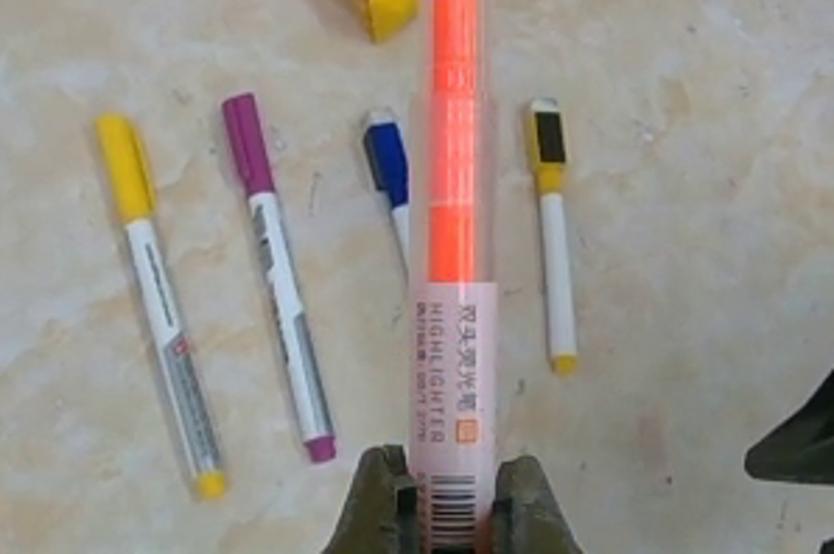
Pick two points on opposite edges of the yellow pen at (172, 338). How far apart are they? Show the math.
Physical span ≈ 14.2 cm
Opposite edges: (112, 112), (214, 496)
Span in pixels = √((214 − 112)² + (496 − 112)²) = 397 px
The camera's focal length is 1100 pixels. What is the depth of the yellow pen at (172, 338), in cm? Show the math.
Depth = focal length × physical span / span in pixels = 1100 × 14.2 / 397 = 39.3 cm
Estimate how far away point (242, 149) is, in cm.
39.8
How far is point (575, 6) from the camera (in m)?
0.472
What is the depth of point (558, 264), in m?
0.424
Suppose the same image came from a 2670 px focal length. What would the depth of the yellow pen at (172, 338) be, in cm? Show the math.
Depth = focal length × physical span / span in pixels = 2670 × 14.2 / 397 = 95.5 cm
